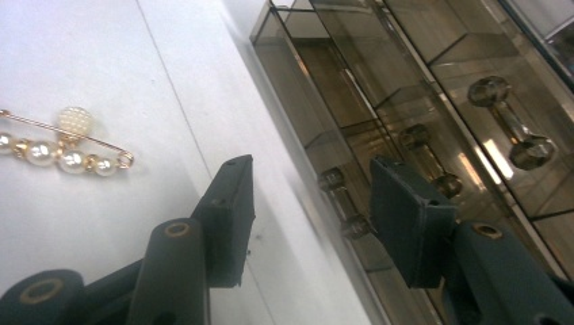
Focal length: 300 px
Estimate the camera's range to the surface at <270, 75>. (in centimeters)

Approximately 17.9 centimeters.

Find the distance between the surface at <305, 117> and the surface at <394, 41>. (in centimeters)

They're about 6.4 centimeters apart.

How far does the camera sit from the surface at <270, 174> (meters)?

I'd say 0.152 meters.

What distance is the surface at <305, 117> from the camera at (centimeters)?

The camera is 17.7 centimeters from the surface at <305, 117>.

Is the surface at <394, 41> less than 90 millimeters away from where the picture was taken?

no

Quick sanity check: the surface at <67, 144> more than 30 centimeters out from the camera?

no

